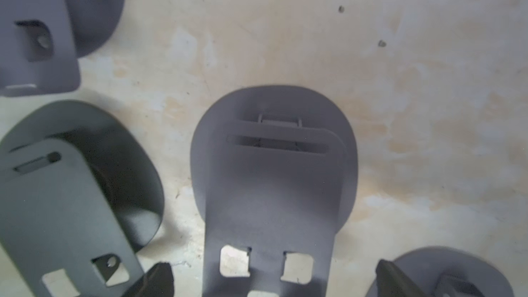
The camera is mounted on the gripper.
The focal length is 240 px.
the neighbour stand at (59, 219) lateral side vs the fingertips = left
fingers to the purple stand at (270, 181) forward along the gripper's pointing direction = 0.02 meters
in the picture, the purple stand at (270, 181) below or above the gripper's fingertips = above
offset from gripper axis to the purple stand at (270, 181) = 0.00 meters to the left, 0.02 meters up
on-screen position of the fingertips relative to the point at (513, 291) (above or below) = above
